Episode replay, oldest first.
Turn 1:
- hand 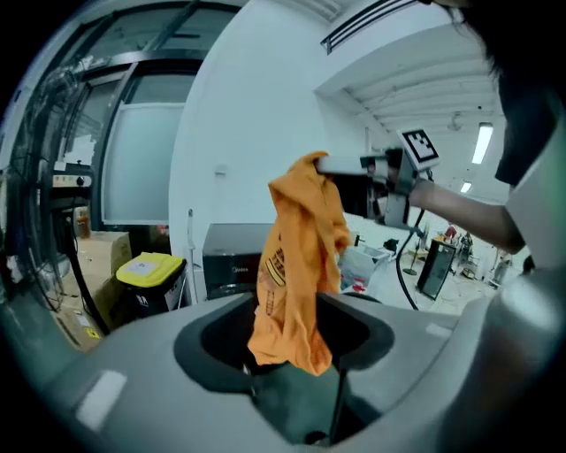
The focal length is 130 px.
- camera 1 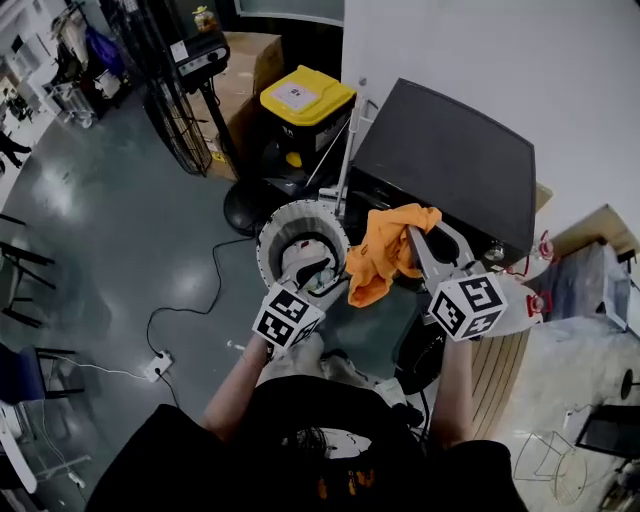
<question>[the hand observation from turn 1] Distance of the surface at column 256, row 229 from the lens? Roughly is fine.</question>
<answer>70 cm</answer>
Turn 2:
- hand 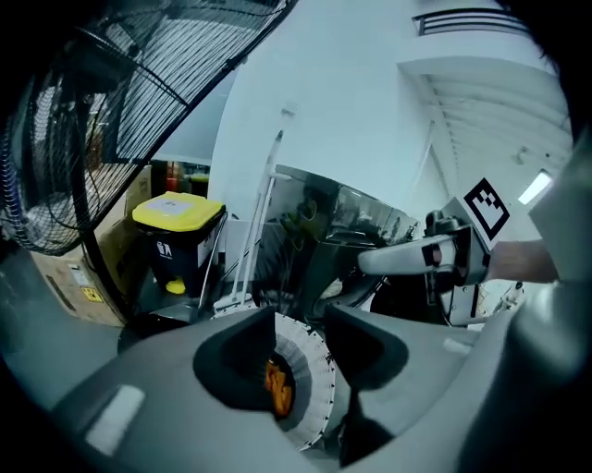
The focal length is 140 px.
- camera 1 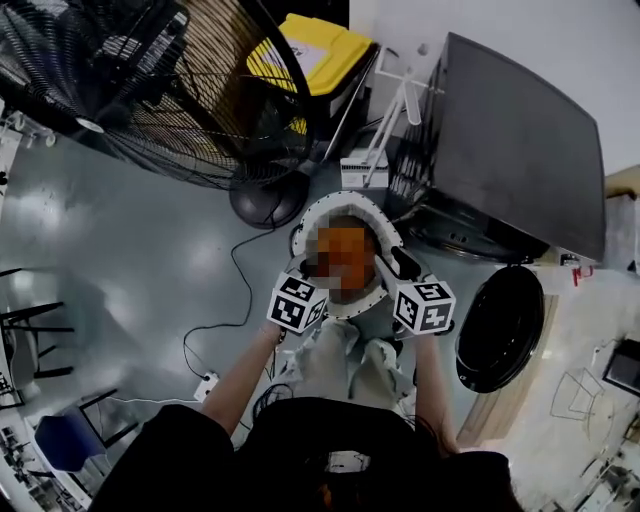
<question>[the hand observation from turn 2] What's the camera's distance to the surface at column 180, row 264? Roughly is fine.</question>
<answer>58 cm</answer>
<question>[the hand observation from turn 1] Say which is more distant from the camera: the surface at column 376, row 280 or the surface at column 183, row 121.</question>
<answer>The surface at column 376, row 280</answer>
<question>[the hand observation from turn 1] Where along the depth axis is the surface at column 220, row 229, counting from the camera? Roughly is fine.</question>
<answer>63 cm</answer>
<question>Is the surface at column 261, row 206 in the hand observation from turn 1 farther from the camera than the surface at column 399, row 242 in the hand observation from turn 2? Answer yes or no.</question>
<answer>Yes</answer>
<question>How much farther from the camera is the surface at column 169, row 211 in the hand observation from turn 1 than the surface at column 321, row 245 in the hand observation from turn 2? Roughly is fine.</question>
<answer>46 cm</answer>
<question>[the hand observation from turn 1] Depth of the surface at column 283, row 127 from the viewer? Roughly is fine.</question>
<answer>104 cm</answer>
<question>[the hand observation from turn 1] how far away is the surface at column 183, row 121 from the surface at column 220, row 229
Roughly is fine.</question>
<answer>89 cm</answer>
